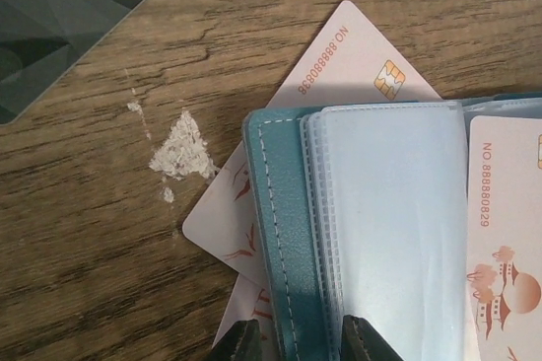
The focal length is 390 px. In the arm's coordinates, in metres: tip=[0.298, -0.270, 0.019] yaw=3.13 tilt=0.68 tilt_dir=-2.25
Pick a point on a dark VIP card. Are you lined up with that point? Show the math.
Dark VIP card: at (46, 11)
Going straight down, the gripper lands at: (302, 342)
Error right in the picture ≈ -0.057 m
Error up in the picture ≈ 0.076 m
Picture right, in the arm's axes = (cos(yaw), sin(yaw)) = (cos(3.13), sin(3.13)) = (-1.000, 0.012)
Picture up, in the arm's axes = (-sin(yaw), cos(yaw)) = (-0.012, -1.000)
Move = error right × picture right + error up × picture up = -0.057 × (-1.000, 0.012) + 0.076 × (-0.012, -1.000) = (0.056, -0.077) m
New position = tip + move = (0.298, -0.270) + (0.056, -0.077) = (0.354, -0.347) m
Length of the move = √(0.056² + (-0.077)²) = 0.095 m
Lined up (within 0.02 m)? 0.095 ≥ 0.02, so no
